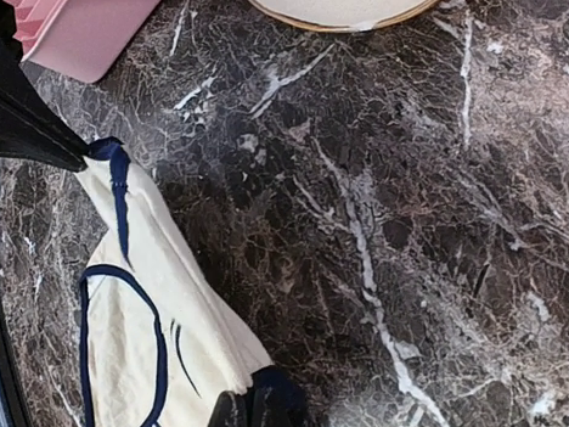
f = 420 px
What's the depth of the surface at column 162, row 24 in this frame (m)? 0.334 m.
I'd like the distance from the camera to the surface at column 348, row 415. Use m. 0.197 m.
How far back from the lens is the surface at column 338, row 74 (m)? 0.242 m.
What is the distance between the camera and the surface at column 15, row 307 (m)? 0.361 m.
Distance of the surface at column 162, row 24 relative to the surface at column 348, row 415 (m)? 0.336 m.
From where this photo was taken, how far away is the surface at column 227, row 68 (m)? 0.285 m.
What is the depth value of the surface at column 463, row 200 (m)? 0.195 m.
